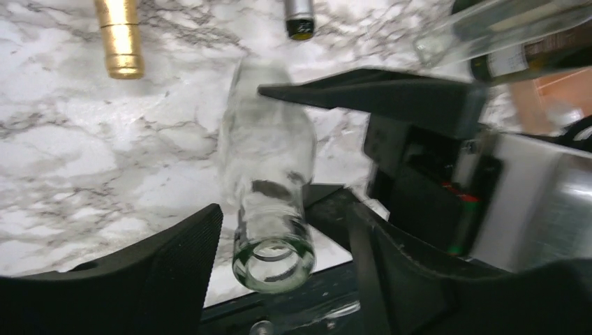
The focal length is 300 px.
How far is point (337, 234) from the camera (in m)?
0.17
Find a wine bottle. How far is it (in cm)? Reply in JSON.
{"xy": [556, 54], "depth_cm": 37.0}
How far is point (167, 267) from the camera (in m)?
0.09
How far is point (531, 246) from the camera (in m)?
0.11
